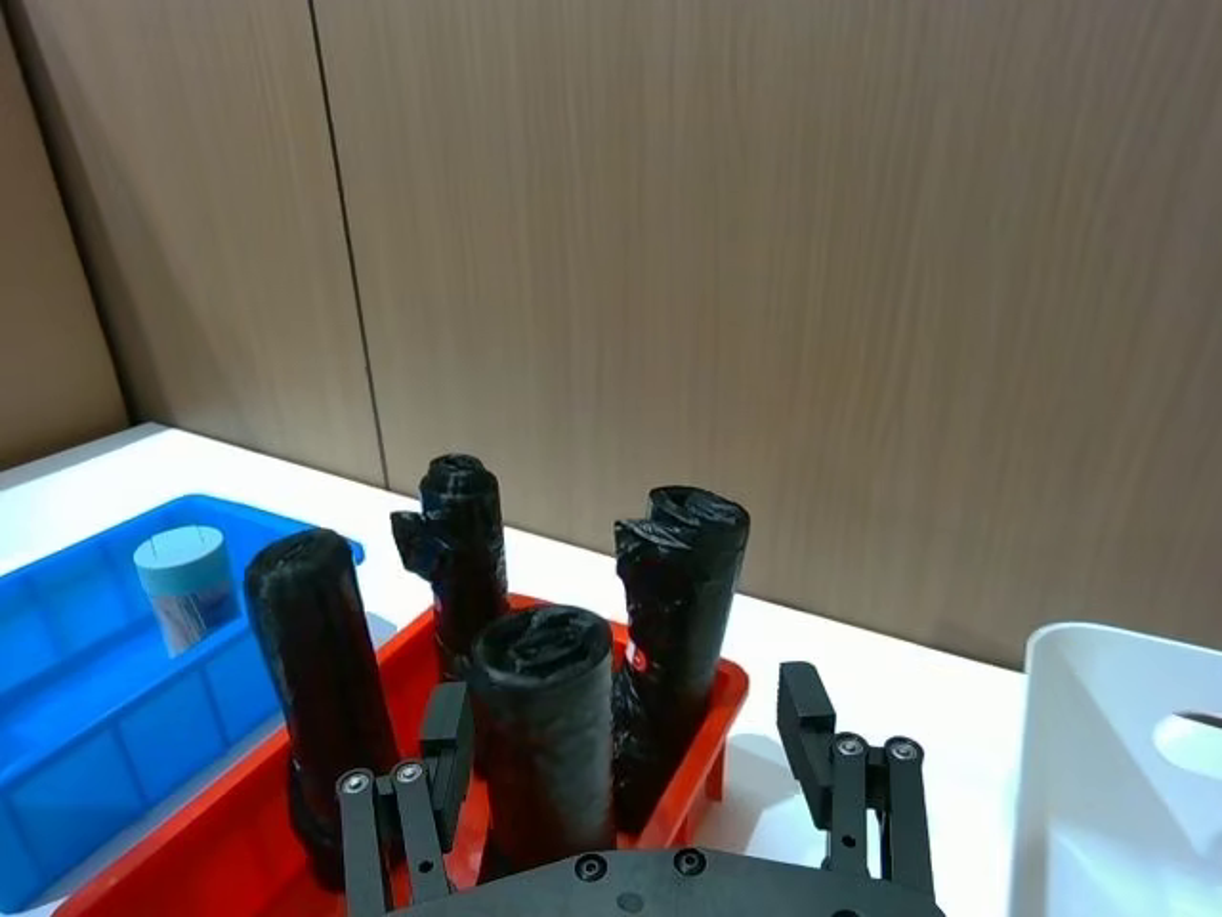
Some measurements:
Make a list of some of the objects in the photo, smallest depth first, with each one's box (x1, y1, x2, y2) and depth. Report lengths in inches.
- black plastic roll: [470, 606, 615, 881], 9.0 in
- black plastic roll: [244, 529, 397, 890], 11.1 in
- red plastic bin: [57, 613, 748, 917], 12.2 in
- black plastic roll: [613, 487, 750, 833], 12.3 in
- white plastic basket: [1010, 623, 1222, 917], 13.1 in
- blue plastic bin: [0, 495, 309, 911], 13.5 in
- black plastic roll: [391, 455, 508, 680], 14.3 in

